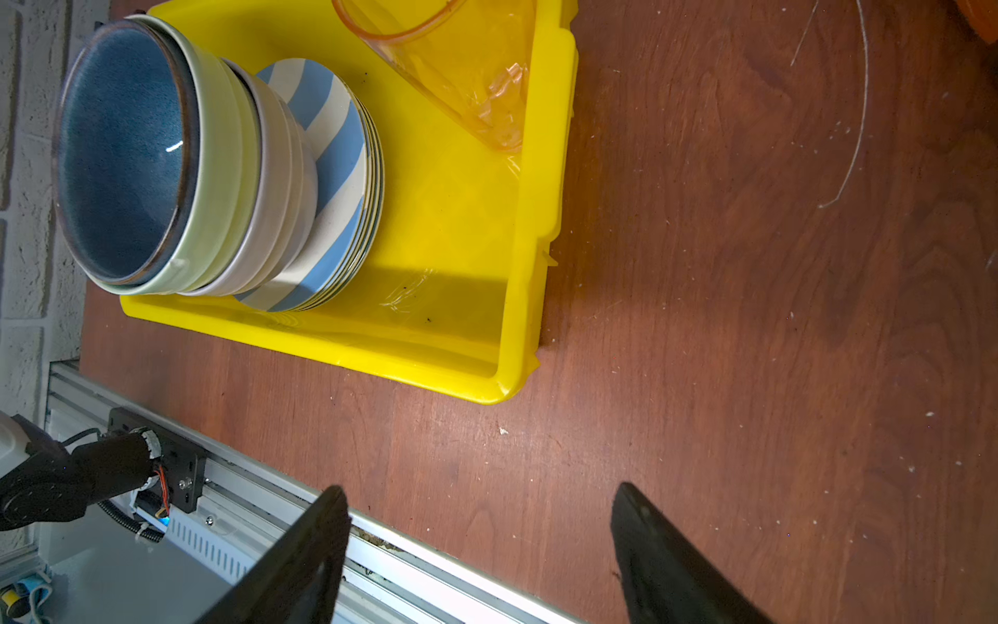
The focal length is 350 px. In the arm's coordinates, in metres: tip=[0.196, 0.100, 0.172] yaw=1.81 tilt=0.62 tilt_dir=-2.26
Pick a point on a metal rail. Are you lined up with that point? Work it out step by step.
Metal rail: at (411, 562)
Going straight down, the gripper lands at: (569, 383)
Gap right in the image ≈ -0.134 m
Gap up in the image ≈ -0.155 m
Image right, in the arm's axes = (cos(yaw), sin(yaw)) = (cos(1.81), sin(1.81)) = (-0.237, 0.972)
Image up, in the arm's axes = (-sin(yaw), cos(yaw)) = (-0.972, -0.237)
Move = gap right · image right + gap up · image up = -0.134 · (-0.237, 0.972) + (-0.155) · (-0.972, -0.237) = (0.182, -0.094) m
Goal = tip + move = (0.196, 0.100) + (0.182, -0.094) = (0.378, 0.006) m
Distance to move = √(0.182² + (-0.094)²) = 0.205 m
Lined up (within 0.02 m)? 0.205 ≥ 0.02, so no
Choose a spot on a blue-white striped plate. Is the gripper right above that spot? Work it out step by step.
Blue-white striped plate: at (334, 161)
Going straight down, the gripper lands at: (569, 383)
Gap right in the image ≈ -0.177 m
Gap up in the image ≈ 0.161 m
Image right, in the arm's axes = (cos(yaw), sin(yaw)) = (cos(1.81), sin(1.81)) = (-0.237, 0.972)
Image up, in the arm's axes = (-sin(yaw), cos(yaw)) = (-0.972, -0.237)
Move = gap right · image right + gap up · image up = -0.177 · (-0.237, 0.972) + 0.161 · (-0.972, -0.237) = (-0.115, -0.210) m
Goal = tip + move = (0.196, 0.100) + (-0.115, -0.210) = (0.081, -0.110) m
Distance to move = √((-0.115)² + (-0.210)²) = 0.239 m
Lined up (within 0.02 m)? 0.239 ≥ 0.02, so no
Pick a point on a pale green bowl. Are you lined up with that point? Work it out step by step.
Pale green bowl: at (216, 161)
Going straight down, the gripper lands at: (569, 383)
Gap right in the image ≈ -0.167 m
Gap up in the image ≈ 0.125 m
Image right, in the arm's axes = (cos(yaw), sin(yaw)) = (cos(1.81), sin(1.81)) = (-0.237, 0.972)
Image up, in the arm's axes = (-sin(yaw), cos(yaw)) = (-0.972, -0.237)
Move = gap right · image right + gap up · image up = -0.167 · (-0.237, 0.972) + 0.125 · (-0.972, -0.237) = (-0.082, -0.192) m
Goal = tip + move = (0.196, 0.100) + (-0.082, -0.192) = (0.114, -0.092) m
Distance to move = √((-0.082)² + (-0.192)²) = 0.209 m
Lined up (within 0.02 m)? 0.209 ≥ 0.02, so no
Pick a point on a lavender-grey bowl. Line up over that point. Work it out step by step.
Lavender-grey bowl: at (281, 178)
Going straight down, the gripper lands at: (569, 383)
Gap right in the image ≈ -0.167 m
Gap up in the image ≈ 0.129 m
Image right, in the arm's axes = (cos(yaw), sin(yaw)) = (cos(1.81), sin(1.81)) = (-0.237, 0.972)
Image up, in the arm's axes = (-sin(yaw), cos(yaw)) = (-0.972, -0.237)
Move = gap right · image right + gap up · image up = -0.167 · (-0.237, 0.972) + 0.129 · (-0.972, -0.237) = (-0.086, -0.193) m
Goal = tip + move = (0.196, 0.100) + (-0.086, -0.193) = (0.110, -0.093) m
Distance to move = √((-0.086)² + (-0.193)²) = 0.211 m
Lined up before moving (within 0.02 m)? 0.211 ≥ 0.02, so no
